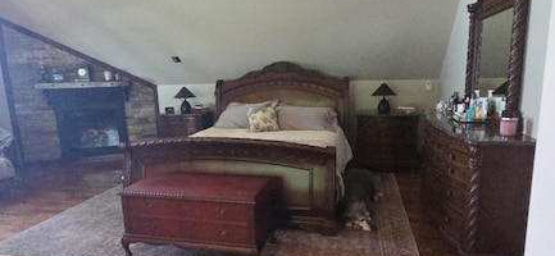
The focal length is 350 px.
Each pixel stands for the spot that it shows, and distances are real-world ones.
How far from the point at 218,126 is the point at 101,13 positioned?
6.02 feet

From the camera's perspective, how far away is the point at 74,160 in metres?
5.54

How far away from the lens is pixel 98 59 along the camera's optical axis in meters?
5.23

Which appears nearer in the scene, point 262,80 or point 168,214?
point 168,214

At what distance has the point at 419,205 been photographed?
10.8 ft

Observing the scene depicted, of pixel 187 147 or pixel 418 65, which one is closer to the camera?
pixel 187 147

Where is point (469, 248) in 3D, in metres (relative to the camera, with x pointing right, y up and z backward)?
(1.21, -0.76, -2.14)

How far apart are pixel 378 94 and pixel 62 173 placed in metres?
4.39

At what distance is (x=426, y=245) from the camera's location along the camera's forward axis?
2576 millimetres

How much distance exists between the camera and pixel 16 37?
17.0 ft

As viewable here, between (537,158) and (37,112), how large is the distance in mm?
6337

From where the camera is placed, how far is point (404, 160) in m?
4.38

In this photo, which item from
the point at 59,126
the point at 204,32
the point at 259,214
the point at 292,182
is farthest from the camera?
the point at 59,126

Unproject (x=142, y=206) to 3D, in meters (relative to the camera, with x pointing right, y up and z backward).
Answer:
(-0.92, -0.54, -2.42)

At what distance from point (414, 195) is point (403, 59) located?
1640 millimetres

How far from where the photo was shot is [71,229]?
121 inches

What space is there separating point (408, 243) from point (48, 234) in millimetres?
2928

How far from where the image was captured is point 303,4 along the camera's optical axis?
3537mm

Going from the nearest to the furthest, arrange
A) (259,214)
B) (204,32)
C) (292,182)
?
(259,214)
(292,182)
(204,32)

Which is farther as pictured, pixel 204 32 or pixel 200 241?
pixel 204 32

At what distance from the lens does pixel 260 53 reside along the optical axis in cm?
441

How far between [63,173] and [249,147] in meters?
3.44

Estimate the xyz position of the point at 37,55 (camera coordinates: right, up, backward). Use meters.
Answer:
(-3.51, 1.06, -5.25)
